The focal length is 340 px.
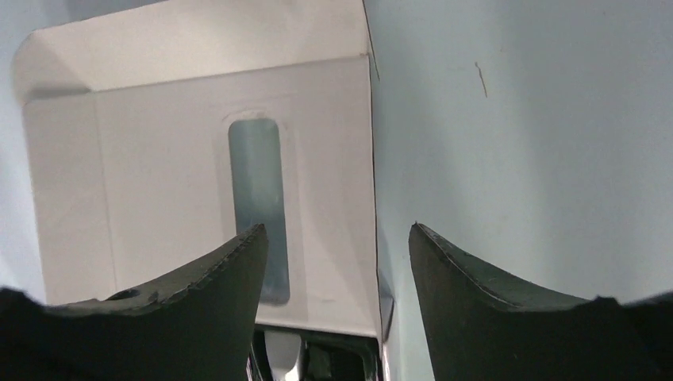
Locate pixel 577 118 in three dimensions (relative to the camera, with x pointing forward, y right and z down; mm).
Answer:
(234, 165, -51)

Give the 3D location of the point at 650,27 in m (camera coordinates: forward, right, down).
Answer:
(0.210, 0.193, -0.102)

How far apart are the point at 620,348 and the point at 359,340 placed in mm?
249

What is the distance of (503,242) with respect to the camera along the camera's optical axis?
0.270 metres

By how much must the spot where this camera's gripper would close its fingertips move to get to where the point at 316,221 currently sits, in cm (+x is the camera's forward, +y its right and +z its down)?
(10.5, -1.7, 0.5)

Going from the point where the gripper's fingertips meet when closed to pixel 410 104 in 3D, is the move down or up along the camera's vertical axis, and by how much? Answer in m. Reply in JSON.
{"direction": "up", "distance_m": 0.085}

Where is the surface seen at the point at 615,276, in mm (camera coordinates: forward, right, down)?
(253, 207, 63)

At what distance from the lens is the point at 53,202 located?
0.292 meters

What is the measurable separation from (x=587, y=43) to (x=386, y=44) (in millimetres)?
132

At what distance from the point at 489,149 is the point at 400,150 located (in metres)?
0.066

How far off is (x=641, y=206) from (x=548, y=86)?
0.107 m

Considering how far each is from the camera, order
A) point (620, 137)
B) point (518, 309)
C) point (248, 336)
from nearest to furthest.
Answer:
point (518, 309), point (248, 336), point (620, 137)

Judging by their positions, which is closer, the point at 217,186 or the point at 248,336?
the point at 248,336

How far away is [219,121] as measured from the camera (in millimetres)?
267

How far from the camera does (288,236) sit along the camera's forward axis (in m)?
0.264

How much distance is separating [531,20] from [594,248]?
0.561 feet

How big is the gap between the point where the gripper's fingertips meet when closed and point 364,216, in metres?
0.097

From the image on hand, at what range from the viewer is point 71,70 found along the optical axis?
0.278 metres

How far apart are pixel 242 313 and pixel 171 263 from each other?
7.58 inches

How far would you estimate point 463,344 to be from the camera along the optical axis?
0.086m

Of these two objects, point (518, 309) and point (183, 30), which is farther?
point (183, 30)

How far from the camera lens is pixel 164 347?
63 mm

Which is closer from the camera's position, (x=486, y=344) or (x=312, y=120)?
(x=486, y=344)

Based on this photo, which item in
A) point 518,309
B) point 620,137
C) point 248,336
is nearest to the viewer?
point 518,309

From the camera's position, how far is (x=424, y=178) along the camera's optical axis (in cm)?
27.5

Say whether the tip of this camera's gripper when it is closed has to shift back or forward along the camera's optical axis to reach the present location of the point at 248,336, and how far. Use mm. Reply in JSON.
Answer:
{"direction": "back", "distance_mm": 33}

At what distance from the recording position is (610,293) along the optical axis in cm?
25.8
